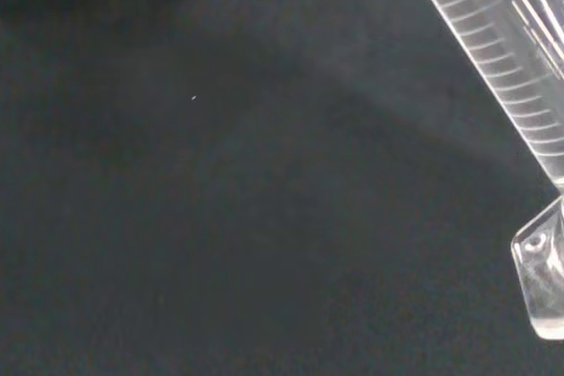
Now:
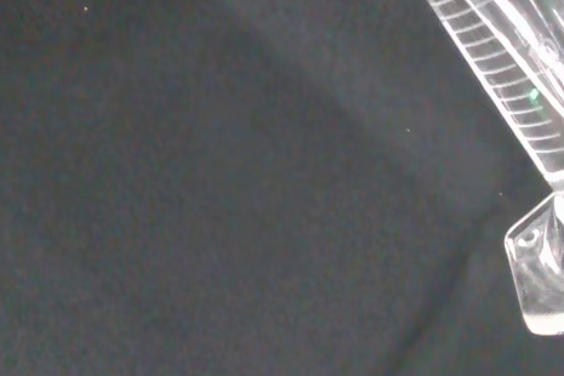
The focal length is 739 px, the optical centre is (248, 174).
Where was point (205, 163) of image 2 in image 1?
[335, 225]
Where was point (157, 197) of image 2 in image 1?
[290, 267]
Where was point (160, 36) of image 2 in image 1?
[267, 110]
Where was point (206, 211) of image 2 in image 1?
[346, 275]
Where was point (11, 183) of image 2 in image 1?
[144, 274]
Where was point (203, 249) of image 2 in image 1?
[349, 316]
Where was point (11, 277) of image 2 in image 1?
[155, 370]
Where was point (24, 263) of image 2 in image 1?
[167, 355]
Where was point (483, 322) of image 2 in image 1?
out of view
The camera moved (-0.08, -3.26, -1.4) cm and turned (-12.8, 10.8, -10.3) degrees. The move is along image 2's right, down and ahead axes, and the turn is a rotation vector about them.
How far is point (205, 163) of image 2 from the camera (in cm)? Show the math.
Match in image 1: (335, 225)
Lens distortion: small
Without the rotation = (335, 225) rotated by (12.8, -10.8, 10.3) degrees = (200, 62)
Parallax in y = 62 - 163 = -101 px
Pixels from centre = 62 - 174 = -112 px
Depth = (focal length * move down - pixels from centre * move ahead) / parallax = (739 * (-3.26) - (-112) * (-1.4)) / (-101) = (-2409.14 - 156.8) / (-101) = -2565.94 / (-101) = 25.4 cm
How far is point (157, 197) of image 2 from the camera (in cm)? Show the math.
Match in image 1: (290, 267)
Lens distortion: small
Without the rotation = (290, 267) rotated by (12.8, -10.8, 10.3) degrees = (148, 95)
Parallax in y = 95 - 197 = -102 px
Pixels from centre = 95 - 174 = -79 px
Depth = (focal length * move down - pixels from centre * move ahead) / parallax = (739 * (-3.26) - (-79) * (-1.4)) / (-102) = (-2409.14 - 110.6) / (-102) = -2519.74 / (-102) = 24.7 cm
